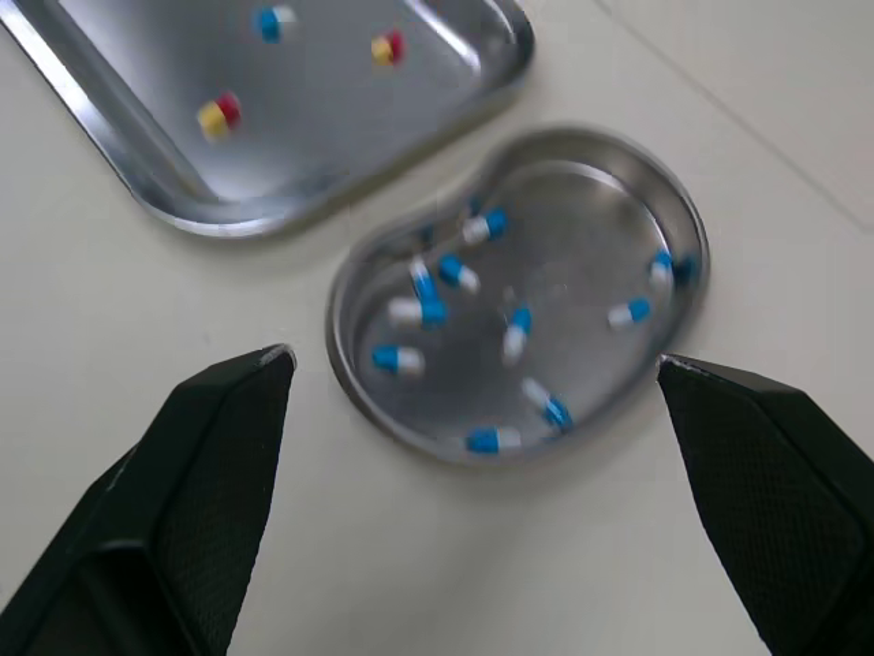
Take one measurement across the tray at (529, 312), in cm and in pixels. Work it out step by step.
Real size ≈ 11.0 cm
Endpoints: (453, 198), (601, 420)
Size in the image = sqrt((601 - 453)^2 + (420 - 198)^2) = 267 px
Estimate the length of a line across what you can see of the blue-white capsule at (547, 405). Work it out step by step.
Real size ≈ 2.7 cm
Endpoints: (523, 381), (570, 428)
Size in the image = sqrt((570 - 523)^2 + (428 - 381)^2) = 66 px
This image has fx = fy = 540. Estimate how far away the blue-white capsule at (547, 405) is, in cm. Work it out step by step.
Depth = focal length * real size / size in the image = 540 * 2.7 / 66 = 22.1 cm
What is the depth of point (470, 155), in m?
0.266
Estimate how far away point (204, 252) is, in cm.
23.3
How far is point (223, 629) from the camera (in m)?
0.067
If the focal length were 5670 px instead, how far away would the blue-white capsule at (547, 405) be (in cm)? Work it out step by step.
Depth = focal length * real size / size in the image = 5670 * 2.7 / 66 = 232.0 cm
